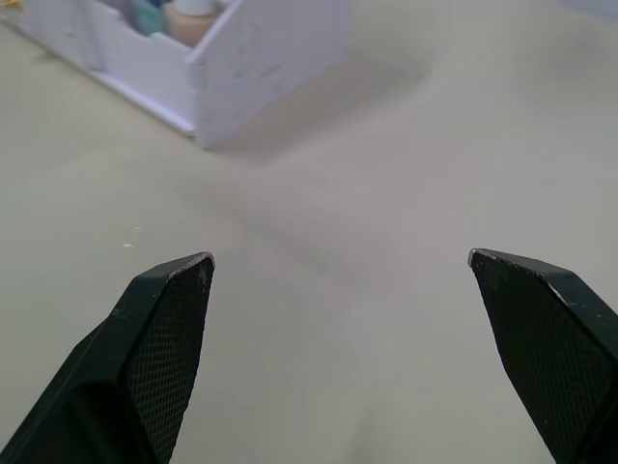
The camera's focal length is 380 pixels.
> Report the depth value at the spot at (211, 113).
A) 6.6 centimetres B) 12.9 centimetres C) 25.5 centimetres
C
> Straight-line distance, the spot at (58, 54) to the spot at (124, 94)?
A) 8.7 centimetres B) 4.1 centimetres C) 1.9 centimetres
A
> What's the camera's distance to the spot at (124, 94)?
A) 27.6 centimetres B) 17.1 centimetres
A
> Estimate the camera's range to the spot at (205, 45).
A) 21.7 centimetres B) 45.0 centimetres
A
